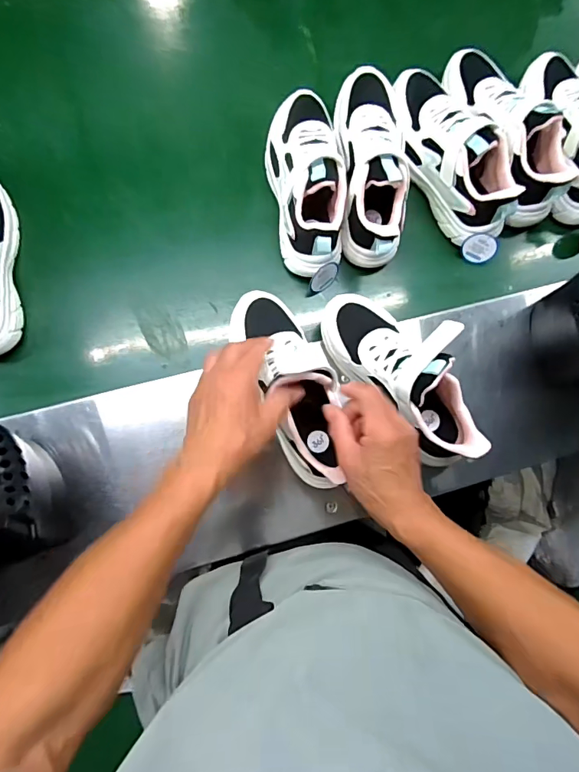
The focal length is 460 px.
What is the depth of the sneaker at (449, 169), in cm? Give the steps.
Edge pixels: (405, 70), (464, 244)
Actual size across the line of sight ≈ 24.6 cm
Size in pixels = √((464 − 405)² + (244 − 70)²) = 184 px
Depth = focal length × actual size / size in pixels = 460 × 24.6 / 184 = 61.5 cm
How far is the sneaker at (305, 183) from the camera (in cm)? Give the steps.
Edge pixels: (291, 93), (323, 266)
Actual size across the line of sight ≈ 22.4 cm
Size in pixels = √((323 − 291)² + (266 − 93)²) = 176 px
Depth = focal length × actual size / size in pixels = 460 × 22.4 / 176 = 58.5 cm
